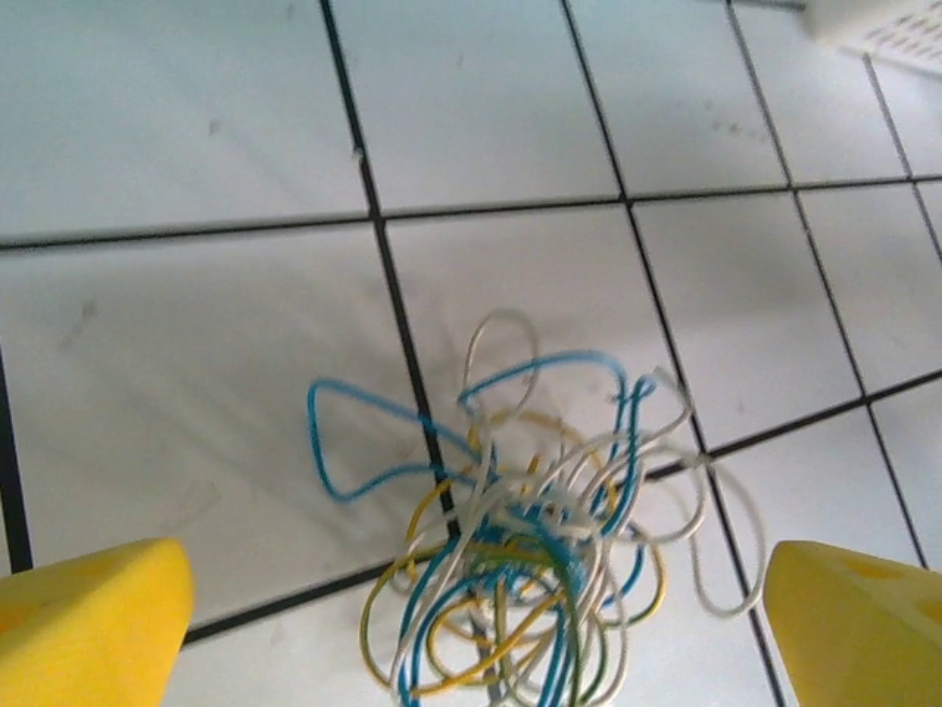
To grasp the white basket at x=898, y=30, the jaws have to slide right.
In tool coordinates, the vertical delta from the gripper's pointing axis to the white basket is nine centimetres up.
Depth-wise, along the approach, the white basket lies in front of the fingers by twenty-six centimetres.
